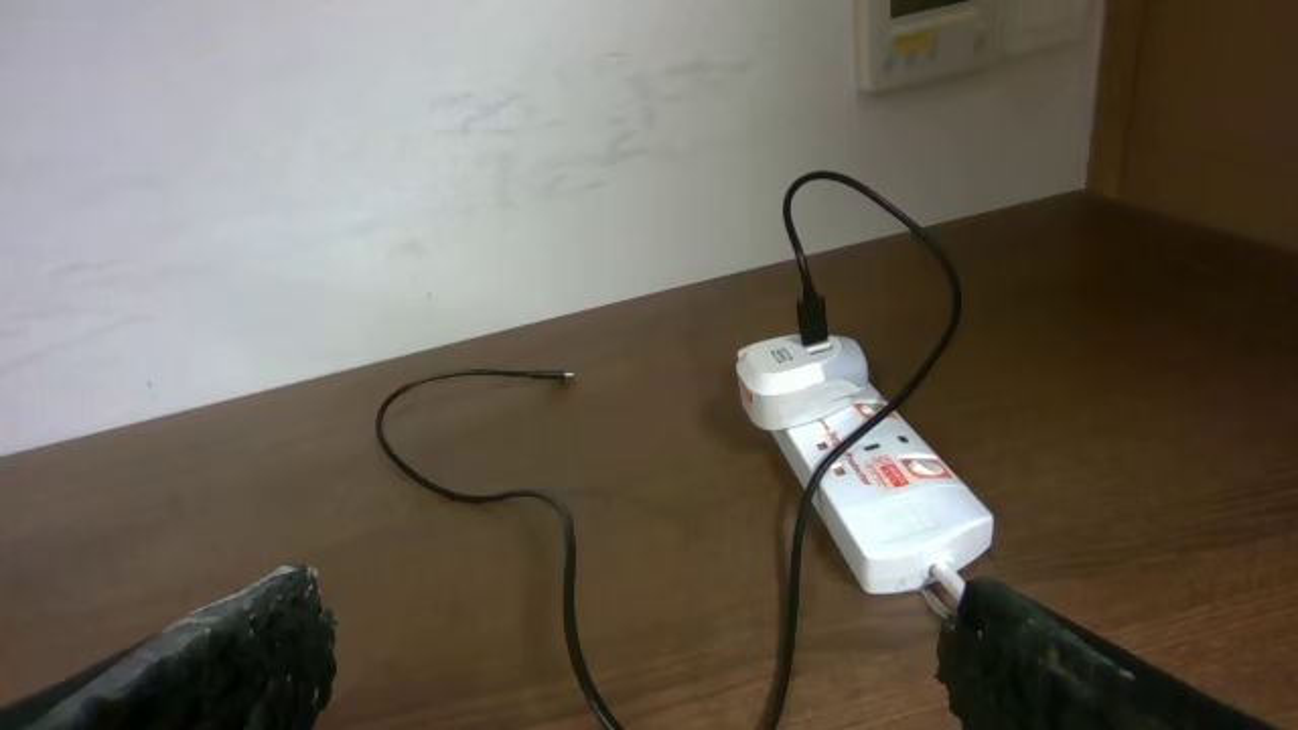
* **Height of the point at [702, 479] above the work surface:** 0.0 cm
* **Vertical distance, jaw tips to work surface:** 17.3 cm
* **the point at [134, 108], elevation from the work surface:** 24.9 cm
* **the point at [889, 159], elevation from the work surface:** 7.6 cm
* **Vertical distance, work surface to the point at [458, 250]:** 8.6 cm
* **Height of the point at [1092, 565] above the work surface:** 0.0 cm
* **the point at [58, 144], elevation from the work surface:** 23.7 cm
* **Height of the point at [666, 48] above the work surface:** 21.0 cm
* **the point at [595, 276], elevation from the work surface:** 3.2 cm
